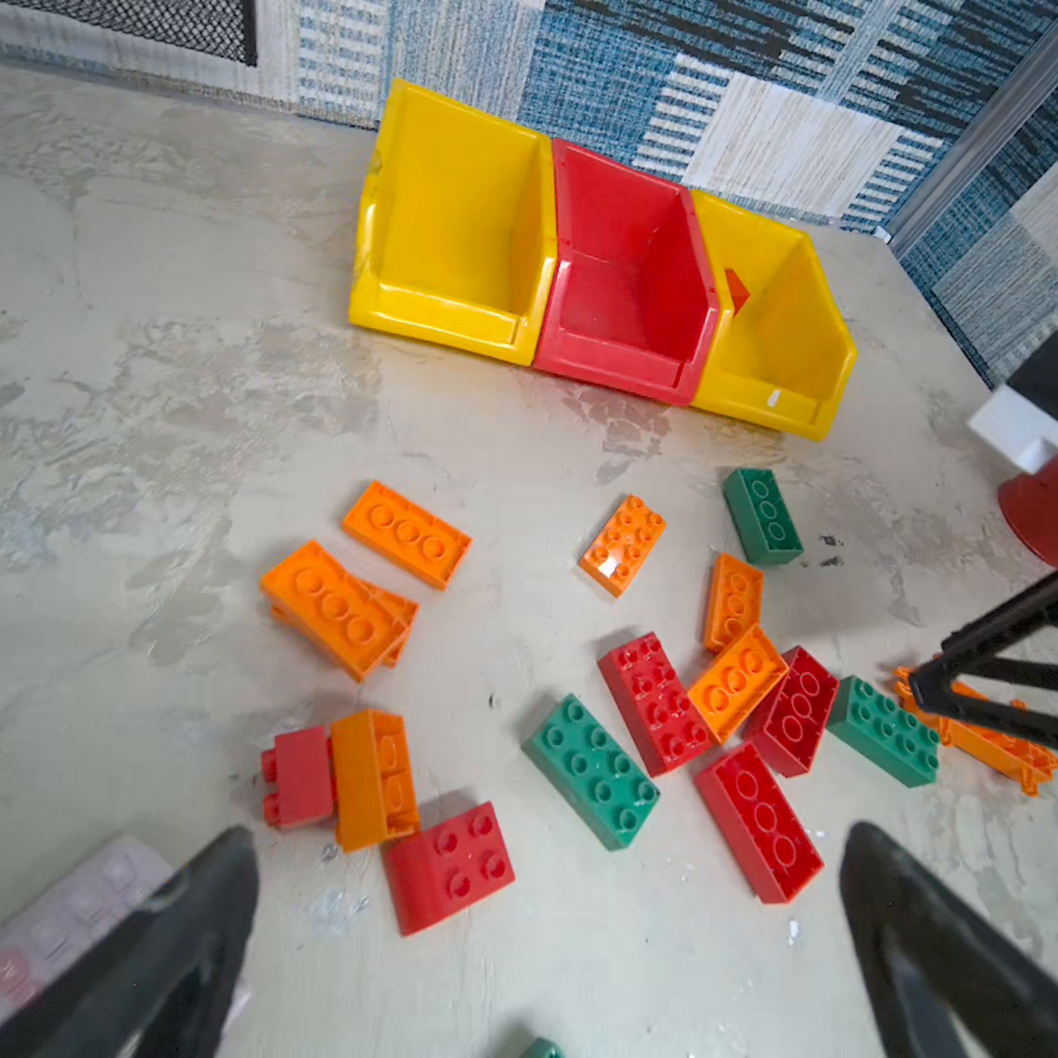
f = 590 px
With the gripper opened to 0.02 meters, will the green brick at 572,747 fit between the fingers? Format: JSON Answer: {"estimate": false}
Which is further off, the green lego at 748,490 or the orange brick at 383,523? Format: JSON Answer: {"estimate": "green lego"}
